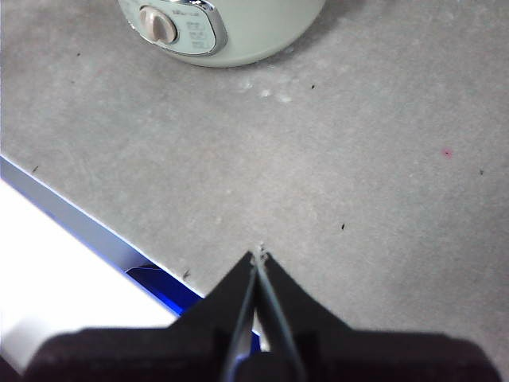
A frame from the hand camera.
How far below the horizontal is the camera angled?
roughly 70 deg
